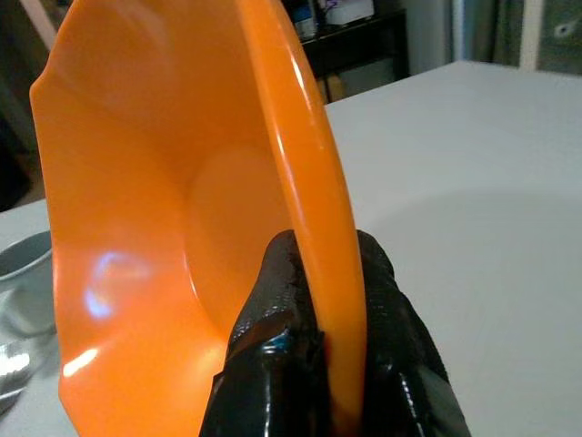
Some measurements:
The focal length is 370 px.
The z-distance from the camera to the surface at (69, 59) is 15.1 cm.
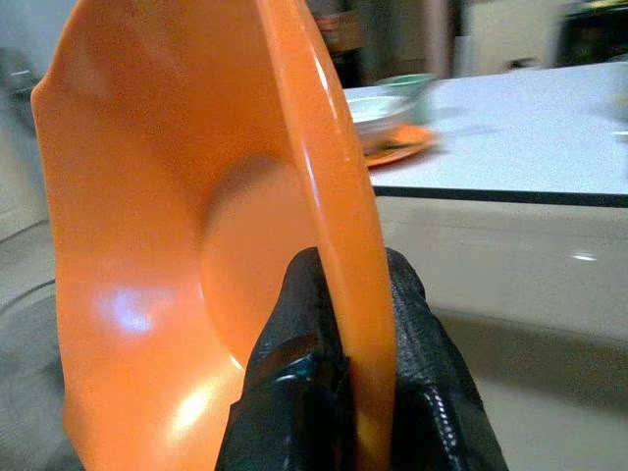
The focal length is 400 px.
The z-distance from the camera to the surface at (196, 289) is 18.5 cm.
